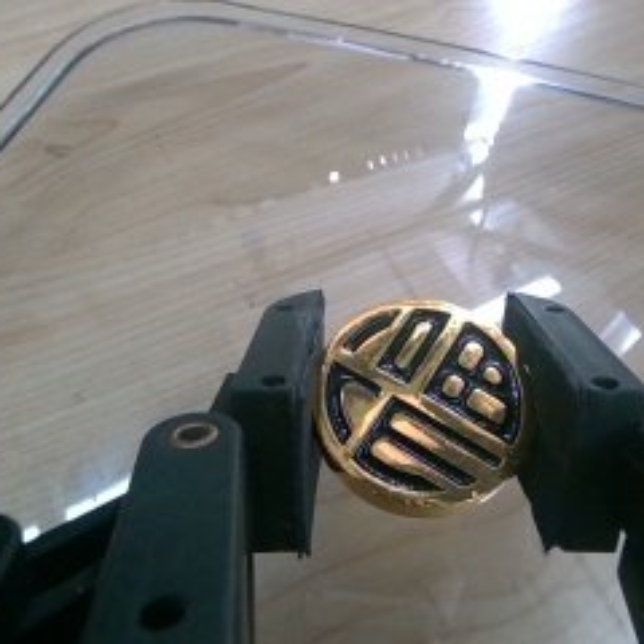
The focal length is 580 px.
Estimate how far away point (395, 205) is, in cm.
18.2
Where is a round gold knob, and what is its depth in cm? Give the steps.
Pixel: (419, 395)
Edges: (403, 301), (436, 513)
Span in pixels = √((436 − 403)² + (513 − 301)²) = 215 px
Actual span ≈ 3.6 cm
Distance = focal length × actual span / span in pixels = 580 × 3.6 / 215 = 9.7 cm
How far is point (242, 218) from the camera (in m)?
0.177
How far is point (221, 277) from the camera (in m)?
0.165
